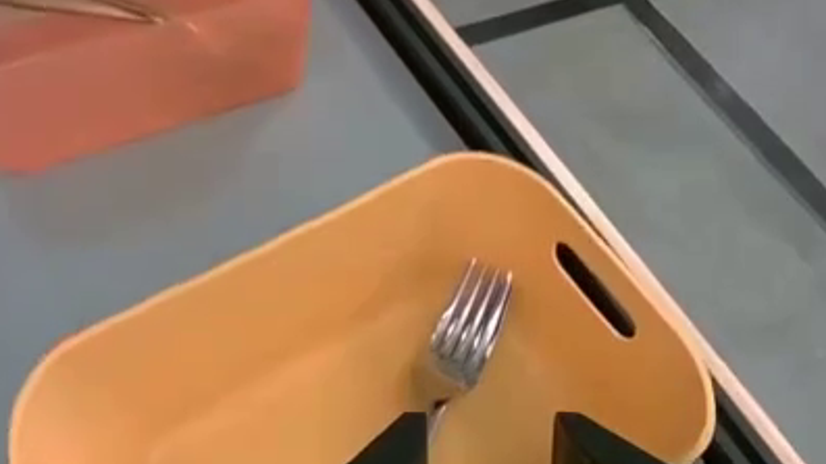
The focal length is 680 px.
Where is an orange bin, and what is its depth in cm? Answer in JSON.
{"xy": [55, 84], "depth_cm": 30.3}
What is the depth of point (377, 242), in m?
0.273
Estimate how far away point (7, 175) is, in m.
0.335
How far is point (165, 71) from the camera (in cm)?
32.3
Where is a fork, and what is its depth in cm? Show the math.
Position in the image: (467, 333)
Opposite edges: (431, 404), (498, 270)
Apparent size = sqrt((498 - 431)**2 + (404 - 270)**2) = 150 px
True size ~ 6.7 cm
Distance from the camera = focal length * true size / apparent size = 680 * 6.7 / 150 = 30.4 cm
